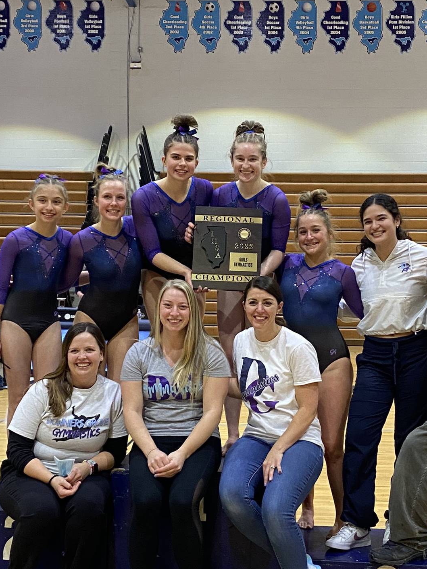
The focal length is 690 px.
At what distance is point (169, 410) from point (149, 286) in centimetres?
71

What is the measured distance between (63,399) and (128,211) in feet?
24.8

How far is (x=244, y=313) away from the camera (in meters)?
3.32

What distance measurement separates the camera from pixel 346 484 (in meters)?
2.83

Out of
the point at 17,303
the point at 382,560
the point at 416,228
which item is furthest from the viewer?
the point at 416,228

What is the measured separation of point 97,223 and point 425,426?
174 centimetres

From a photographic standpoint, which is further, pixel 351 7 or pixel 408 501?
pixel 351 7

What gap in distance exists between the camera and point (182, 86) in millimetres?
11349

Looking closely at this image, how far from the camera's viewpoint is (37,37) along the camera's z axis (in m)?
11.5

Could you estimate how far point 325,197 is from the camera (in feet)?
10.3

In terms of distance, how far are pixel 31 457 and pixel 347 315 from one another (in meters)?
1.49

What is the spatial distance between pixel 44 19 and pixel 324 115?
489 centimetres

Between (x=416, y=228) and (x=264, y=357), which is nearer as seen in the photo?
(x=264, y=357)

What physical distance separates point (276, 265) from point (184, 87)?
347 inches

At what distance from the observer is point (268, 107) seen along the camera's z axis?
11.2 metres

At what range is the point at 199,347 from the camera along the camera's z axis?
2.83 meters

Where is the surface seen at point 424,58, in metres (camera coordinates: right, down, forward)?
(3.39, -3.64, 10.99)

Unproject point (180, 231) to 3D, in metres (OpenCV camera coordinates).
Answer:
(-0.15, -0.25, 3.22)

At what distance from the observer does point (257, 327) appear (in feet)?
9.20

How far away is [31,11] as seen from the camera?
11.5m

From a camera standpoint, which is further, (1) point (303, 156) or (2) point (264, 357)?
(1) point (303, 156)

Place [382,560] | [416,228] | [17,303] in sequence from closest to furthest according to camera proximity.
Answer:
[382,560]
[17,303]
[416,228]

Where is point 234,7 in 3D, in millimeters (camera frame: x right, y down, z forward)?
(350, -4531, 11235)
